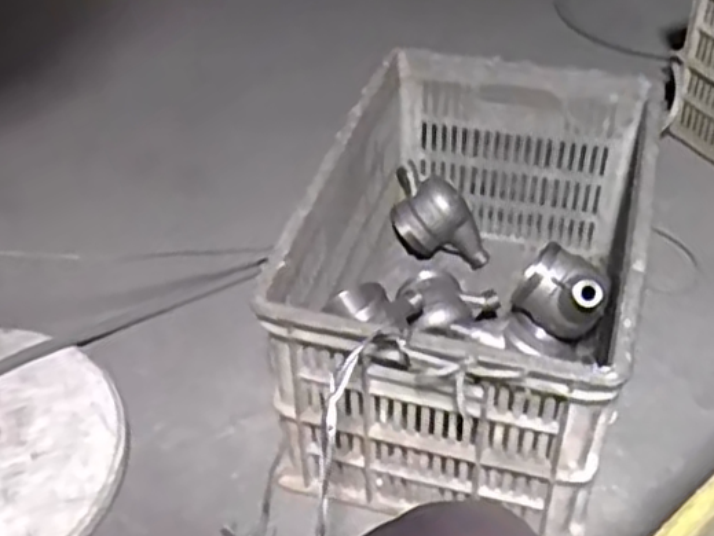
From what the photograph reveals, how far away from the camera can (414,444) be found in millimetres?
833

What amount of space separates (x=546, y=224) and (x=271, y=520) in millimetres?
509

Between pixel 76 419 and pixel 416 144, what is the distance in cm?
51.7

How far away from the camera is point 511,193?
113.9 centimetres

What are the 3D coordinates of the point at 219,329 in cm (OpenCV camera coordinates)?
(-16.7, 7.4, 110.4)

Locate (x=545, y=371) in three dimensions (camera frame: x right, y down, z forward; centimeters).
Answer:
(14.5, 8.0, 70.3)

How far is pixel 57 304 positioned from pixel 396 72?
1.673 feet

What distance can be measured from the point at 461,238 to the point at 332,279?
0.738 feet

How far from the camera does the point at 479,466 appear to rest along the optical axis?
2.679ft

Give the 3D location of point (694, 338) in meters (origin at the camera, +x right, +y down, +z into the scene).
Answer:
(0.386, 0.081, 1.047)

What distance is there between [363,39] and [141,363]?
3.621ft

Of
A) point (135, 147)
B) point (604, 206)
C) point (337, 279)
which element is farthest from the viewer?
point (135, 147)

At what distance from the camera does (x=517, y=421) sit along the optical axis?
2.538 feet

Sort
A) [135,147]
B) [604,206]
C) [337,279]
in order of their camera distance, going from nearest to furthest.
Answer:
[337,279]
[604,206]
[135,147]

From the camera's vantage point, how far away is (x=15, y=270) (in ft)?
3.565

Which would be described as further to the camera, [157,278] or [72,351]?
[157,278]

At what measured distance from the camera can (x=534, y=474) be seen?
2.646 feet

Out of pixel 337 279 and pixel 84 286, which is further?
pixel 84 286

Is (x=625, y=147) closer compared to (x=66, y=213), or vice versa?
(x=625, y=147)

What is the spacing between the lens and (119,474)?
946 millimetres

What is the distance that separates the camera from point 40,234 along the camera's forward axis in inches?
55.35

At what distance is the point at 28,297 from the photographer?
1.133 meters

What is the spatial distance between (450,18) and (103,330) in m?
1.318
